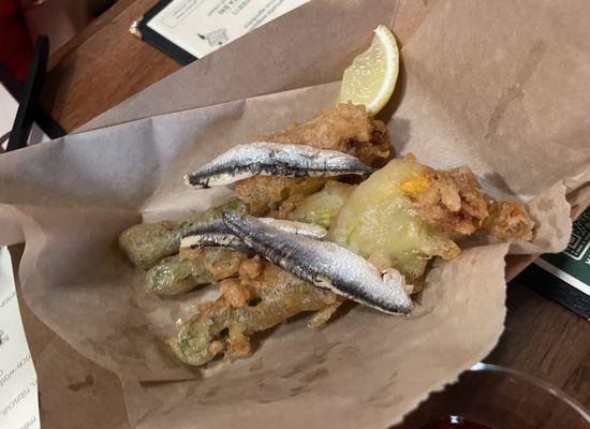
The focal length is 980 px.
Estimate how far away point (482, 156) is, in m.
0.502
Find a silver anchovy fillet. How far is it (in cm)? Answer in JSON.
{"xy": [275, 163], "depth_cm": 47.8}
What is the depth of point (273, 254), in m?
0.465
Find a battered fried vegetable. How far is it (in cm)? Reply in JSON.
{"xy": [422, 216], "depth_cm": 44.7}
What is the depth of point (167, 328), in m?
0.515
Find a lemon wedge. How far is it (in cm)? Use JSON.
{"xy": [372, 73], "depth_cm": 52.5}
